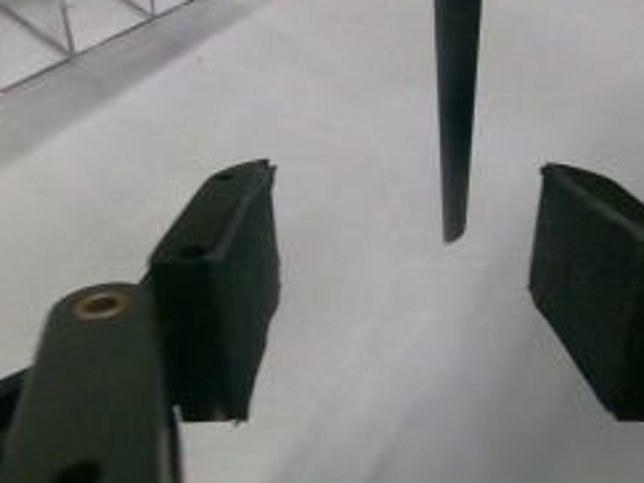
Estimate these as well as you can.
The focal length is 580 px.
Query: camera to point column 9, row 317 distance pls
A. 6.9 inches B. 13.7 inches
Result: A
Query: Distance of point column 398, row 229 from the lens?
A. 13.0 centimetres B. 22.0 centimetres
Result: B
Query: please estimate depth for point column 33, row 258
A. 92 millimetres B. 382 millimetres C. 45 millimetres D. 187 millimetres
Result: D
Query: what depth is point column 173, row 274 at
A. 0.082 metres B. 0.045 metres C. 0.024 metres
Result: A
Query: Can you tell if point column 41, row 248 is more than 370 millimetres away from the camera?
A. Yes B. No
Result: B
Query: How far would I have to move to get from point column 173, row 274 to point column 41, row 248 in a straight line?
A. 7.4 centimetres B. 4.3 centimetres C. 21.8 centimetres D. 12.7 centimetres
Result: D
